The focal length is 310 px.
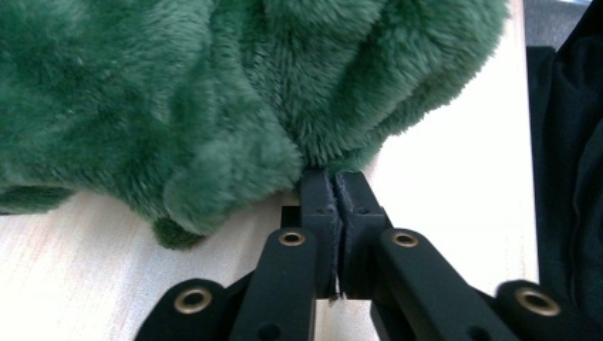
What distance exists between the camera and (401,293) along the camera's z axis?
0.197ft

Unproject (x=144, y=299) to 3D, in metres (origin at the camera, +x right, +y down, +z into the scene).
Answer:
(-0.057, 0.047, 0.112)

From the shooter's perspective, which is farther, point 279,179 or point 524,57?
point 524,57

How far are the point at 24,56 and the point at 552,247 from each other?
0.266 m

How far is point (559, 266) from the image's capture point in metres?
0.182

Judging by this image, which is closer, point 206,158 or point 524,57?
point 206,158

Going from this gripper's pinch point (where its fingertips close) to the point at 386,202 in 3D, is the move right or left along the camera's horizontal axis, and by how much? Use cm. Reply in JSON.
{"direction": "right", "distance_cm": 2.5}

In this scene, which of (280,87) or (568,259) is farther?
(568,259)

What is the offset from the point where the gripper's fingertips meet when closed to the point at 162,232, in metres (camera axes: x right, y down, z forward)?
(-0.061, 0.015, 0.001)

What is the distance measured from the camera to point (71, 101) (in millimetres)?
92

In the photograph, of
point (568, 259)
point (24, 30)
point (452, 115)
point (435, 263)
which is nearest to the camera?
point (435, 263)

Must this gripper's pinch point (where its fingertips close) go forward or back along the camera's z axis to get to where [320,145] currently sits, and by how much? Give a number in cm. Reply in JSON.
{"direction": "back", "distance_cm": 2.4}

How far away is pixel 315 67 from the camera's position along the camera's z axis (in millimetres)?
78

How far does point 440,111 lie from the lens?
142 millimetres

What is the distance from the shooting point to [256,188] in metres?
0.099

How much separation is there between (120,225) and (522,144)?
175mm

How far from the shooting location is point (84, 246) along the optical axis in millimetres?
118

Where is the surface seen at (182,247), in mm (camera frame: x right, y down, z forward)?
(-46, 30, 119)

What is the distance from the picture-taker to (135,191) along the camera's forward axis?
0.098 metres

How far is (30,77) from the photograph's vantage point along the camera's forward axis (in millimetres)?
90

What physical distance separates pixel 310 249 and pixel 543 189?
219 mm

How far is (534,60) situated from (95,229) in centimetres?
34.2

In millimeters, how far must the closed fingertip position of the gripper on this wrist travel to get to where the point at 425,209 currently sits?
44

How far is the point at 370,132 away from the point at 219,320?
63 millimetres

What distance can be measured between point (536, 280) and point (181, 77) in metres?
0.148

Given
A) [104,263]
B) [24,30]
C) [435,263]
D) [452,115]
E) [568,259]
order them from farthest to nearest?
[568,259] → [452,115] → [104,263] → [24,30] → [435,263]

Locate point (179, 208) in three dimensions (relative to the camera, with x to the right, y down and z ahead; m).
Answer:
(-0.038, 0.012, 0.097)
